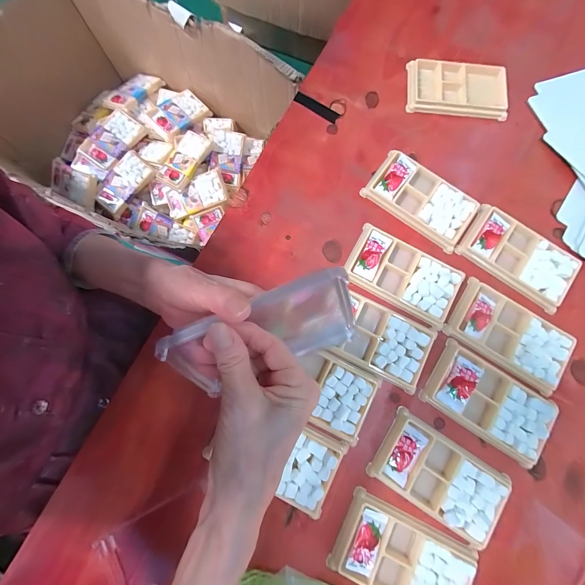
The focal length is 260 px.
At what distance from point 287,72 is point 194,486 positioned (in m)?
0.61

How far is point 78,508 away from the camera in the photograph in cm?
27.1

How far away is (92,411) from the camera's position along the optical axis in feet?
1.03

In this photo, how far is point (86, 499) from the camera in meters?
0.27

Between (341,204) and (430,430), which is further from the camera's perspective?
(341,204)

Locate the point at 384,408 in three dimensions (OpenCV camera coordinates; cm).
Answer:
(10.5, 13.2, 30.0)

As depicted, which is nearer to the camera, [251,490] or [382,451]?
[251,490]

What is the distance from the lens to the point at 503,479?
0.28m

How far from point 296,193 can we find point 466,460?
0.36 meters

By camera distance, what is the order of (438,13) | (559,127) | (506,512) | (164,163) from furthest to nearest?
1. (164,163)
2. (438,13)
3. (559,127)
4. (506,512)

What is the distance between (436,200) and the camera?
33.6cm

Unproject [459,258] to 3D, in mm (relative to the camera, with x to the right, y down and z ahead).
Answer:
(210, -43, 333)

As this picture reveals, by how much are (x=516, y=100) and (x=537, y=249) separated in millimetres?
235

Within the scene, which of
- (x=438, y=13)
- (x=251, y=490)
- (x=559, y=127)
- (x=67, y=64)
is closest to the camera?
(x=251, y=490)

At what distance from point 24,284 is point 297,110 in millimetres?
371

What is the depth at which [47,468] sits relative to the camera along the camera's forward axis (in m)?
0.29

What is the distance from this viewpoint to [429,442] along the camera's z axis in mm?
283

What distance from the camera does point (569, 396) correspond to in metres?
0.31

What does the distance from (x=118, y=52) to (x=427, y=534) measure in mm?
1030

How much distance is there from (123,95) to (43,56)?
21.8 centimetres

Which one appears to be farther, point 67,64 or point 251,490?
point 67,64

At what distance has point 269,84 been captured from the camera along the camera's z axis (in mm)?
519

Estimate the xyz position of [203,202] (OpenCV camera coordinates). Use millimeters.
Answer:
(-196, -197, 579)
